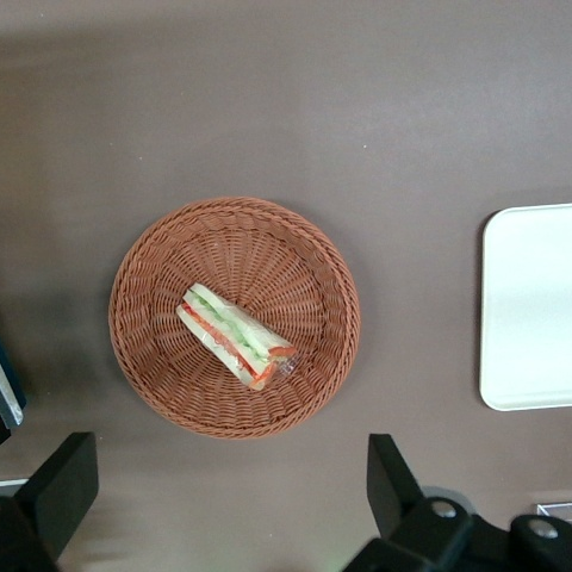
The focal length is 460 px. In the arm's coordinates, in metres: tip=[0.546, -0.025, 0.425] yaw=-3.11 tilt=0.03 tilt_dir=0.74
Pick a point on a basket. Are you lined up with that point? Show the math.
Basket: at (265, 259)
Going straight down, the gripper lands at: (266, 272)
Gap right in the picture ≈ -0.001 m
Gap up in the picture ≈ 0.016 m
Picture right, in the arm's axes = (cos(yaw), sin(yaw)) = (cos(-3.11), sin(-3.11)) = (-1.000, -0.032)
Picture up, in the arm's axes = (-sin(yaw), cos(yaw)) = (0.032, -1.000)
Move = gap right · picture right + gap up · picture up = -0.001 · (-1.000, -0.032) + 0.016 · (0.032, -1.000) = (0.002, -0.016) m
Target = tip + move = (0.546, -0.025) + (0.002, -0.016) = (0.548, -0.041) m
Distance to move = √(0.002² + (-0.016)²) = 0.016 m
Lined up (within 0.02 m)? 0.016 < 0.02, so yes
